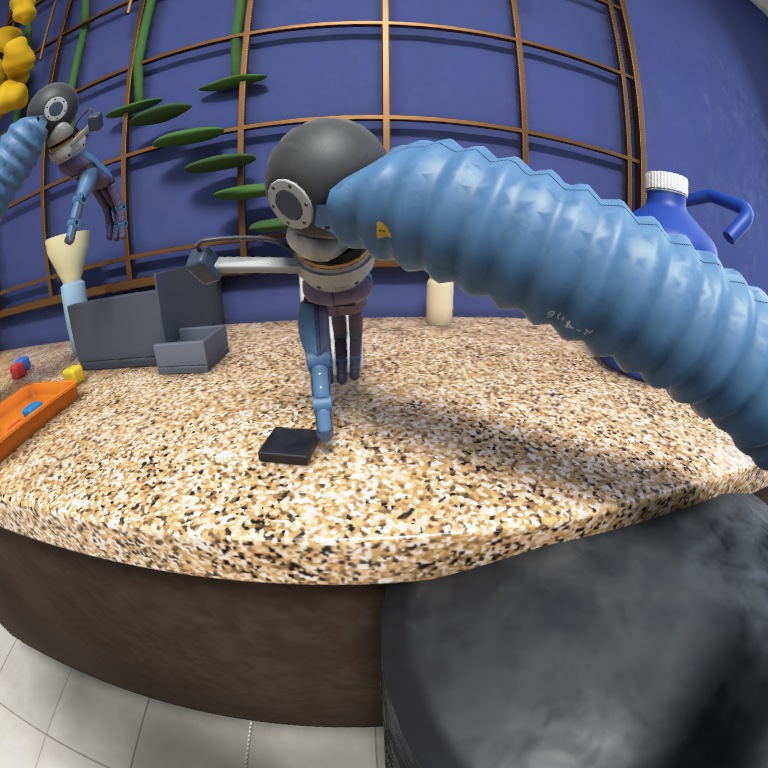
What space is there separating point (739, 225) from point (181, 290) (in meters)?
1.014

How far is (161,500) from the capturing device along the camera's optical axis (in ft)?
0.869

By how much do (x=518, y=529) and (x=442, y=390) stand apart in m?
0.252

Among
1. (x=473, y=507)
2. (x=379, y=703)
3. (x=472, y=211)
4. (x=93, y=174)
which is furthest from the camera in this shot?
(x=379, y=703)

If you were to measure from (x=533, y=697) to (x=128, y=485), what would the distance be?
37.3 cm

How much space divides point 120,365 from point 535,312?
709 millimetres

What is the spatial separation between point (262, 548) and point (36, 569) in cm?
55.7

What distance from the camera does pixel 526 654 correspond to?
18.1cm

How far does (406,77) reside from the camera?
0.648 metres

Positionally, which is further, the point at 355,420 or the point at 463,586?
the point at 355,420

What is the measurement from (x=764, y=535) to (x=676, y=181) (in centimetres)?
53.3

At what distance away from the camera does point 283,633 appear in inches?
15.54

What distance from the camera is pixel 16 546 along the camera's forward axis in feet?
1.101

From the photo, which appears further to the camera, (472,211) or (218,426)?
(218,426)

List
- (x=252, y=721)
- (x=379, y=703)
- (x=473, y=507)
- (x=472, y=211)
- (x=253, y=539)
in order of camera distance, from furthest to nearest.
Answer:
(x=252, y=721) > (x=379, y=703) > (x=473, y=507) > (x=253, y=539) > (x=472, y=211)

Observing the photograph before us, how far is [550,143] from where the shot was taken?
2.365 feet

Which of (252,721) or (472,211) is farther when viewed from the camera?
(252,721)

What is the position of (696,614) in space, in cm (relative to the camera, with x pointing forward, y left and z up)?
(16.2, -23.9, -17.6)

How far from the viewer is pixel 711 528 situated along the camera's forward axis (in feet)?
0.773

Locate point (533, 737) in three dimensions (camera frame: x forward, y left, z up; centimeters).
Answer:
(12.9, -8.9, -21.1)

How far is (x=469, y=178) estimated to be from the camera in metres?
0.152

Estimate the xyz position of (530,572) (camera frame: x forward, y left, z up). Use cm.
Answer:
(24.1, -11.4, -14.7)

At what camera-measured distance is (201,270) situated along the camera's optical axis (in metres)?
0.230
